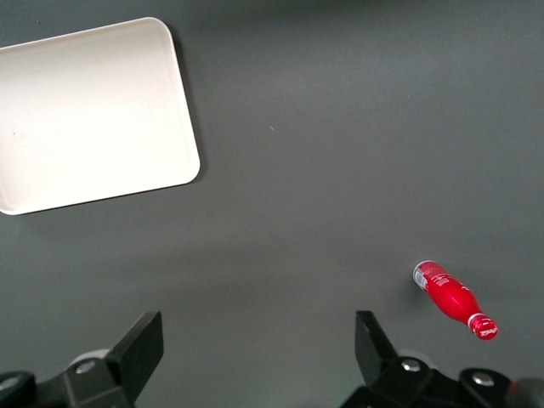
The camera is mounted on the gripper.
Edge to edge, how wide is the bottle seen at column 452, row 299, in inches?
About 2.0 in.

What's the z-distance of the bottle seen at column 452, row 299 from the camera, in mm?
That's 470 mm.

